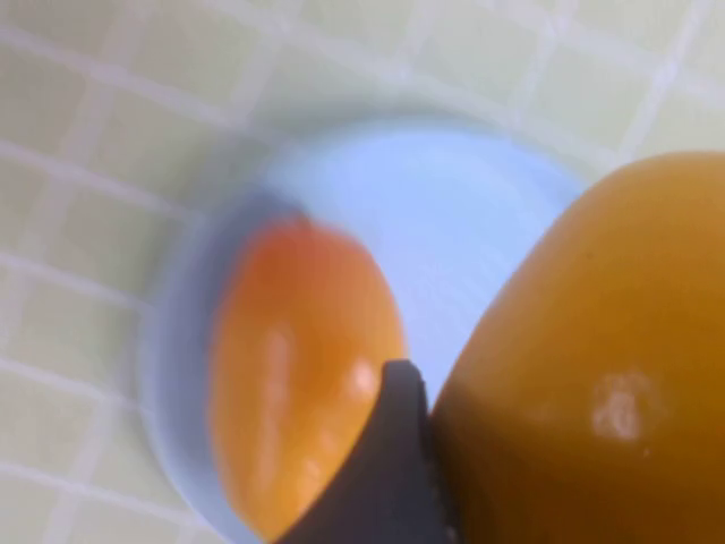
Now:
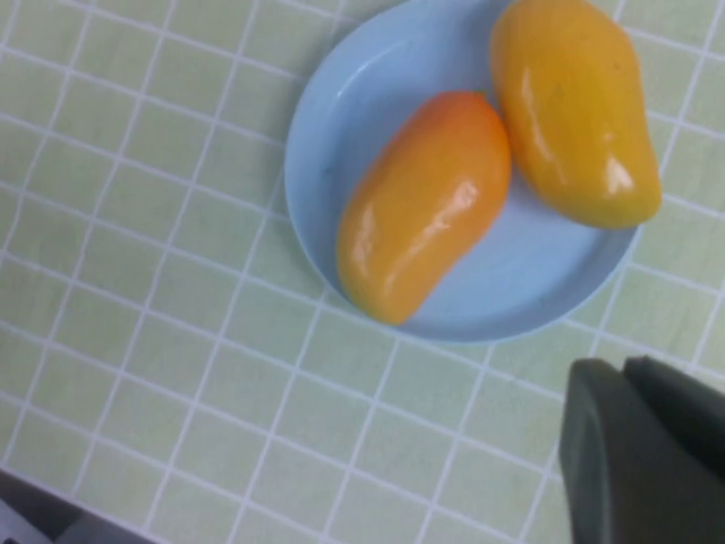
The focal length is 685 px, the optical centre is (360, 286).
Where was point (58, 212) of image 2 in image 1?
out of view
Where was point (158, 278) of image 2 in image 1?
out of view
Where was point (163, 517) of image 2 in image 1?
out of view
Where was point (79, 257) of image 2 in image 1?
out of view
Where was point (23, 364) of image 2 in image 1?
out of view
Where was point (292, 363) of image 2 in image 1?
out of view
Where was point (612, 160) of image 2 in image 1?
[621, 385]
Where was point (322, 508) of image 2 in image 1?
out of view
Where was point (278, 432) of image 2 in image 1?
out of view
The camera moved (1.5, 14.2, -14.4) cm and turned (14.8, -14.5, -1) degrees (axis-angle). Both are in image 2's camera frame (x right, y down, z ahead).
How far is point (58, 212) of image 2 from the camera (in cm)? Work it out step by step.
In image 1: out of view, so can't triangulate
Depth by eye ≈ 41.5 cm
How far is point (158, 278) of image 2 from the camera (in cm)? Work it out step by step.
In image 1: out of view, so can't triangulate
Depth by eye ≈ 40.2 cm
